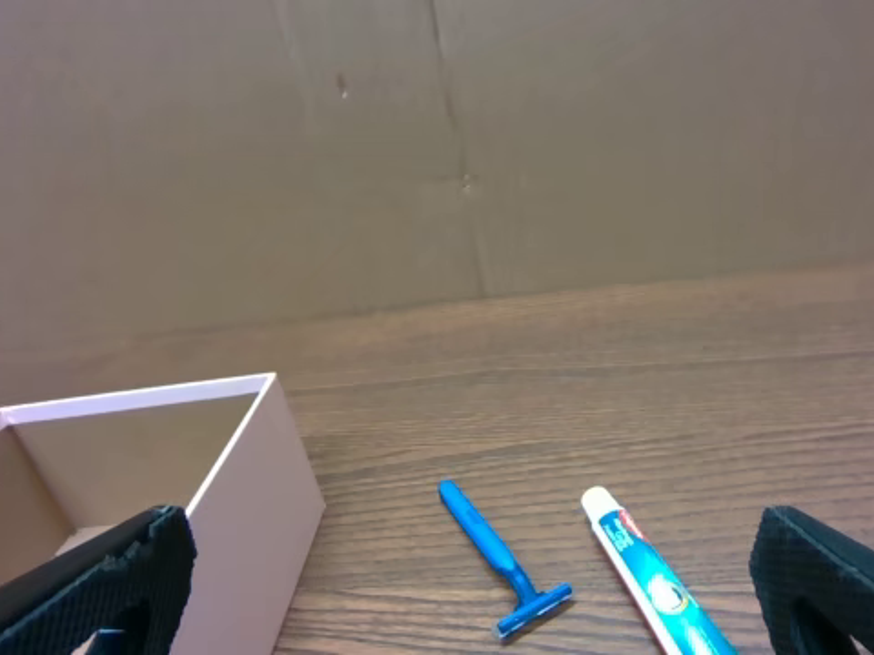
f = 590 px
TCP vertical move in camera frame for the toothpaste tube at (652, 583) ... down
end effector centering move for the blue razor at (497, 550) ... 0.016 meters to the right, 0.163 meters down
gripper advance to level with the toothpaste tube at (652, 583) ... 0.125 meters
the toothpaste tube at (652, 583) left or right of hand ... right
